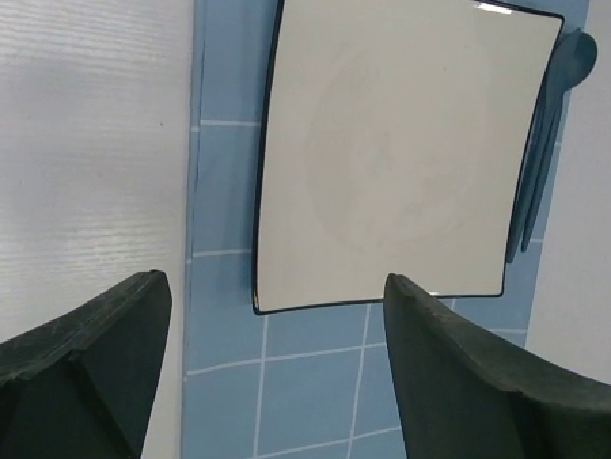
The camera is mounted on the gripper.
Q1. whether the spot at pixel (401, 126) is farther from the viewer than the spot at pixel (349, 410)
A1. No.

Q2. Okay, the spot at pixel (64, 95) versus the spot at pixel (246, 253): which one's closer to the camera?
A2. The spot at pixel (64, 95).

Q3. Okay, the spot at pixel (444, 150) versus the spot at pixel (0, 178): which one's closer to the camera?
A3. The spot at pixel (0, 178).

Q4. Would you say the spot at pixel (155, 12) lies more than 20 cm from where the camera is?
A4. Yes.

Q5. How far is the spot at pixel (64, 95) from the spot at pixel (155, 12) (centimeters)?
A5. 6.7 cm.

